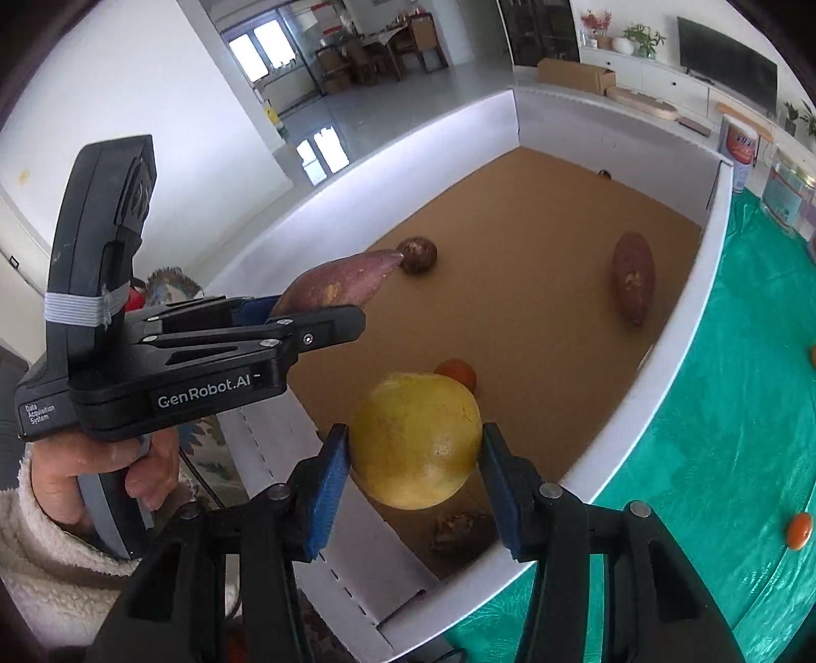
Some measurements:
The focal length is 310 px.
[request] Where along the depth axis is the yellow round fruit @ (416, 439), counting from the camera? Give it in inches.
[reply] approx. 3.7 inches
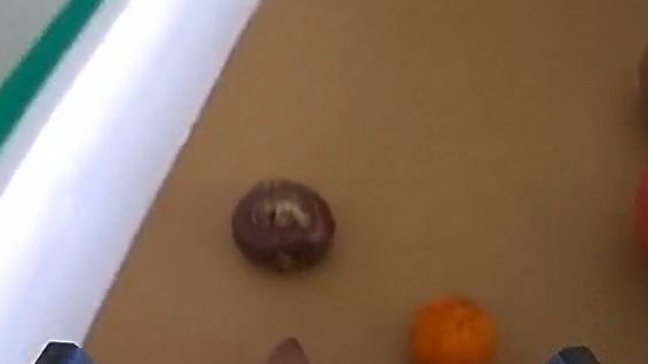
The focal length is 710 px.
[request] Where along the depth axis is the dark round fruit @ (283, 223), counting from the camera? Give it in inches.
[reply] approx. 10.8 inches
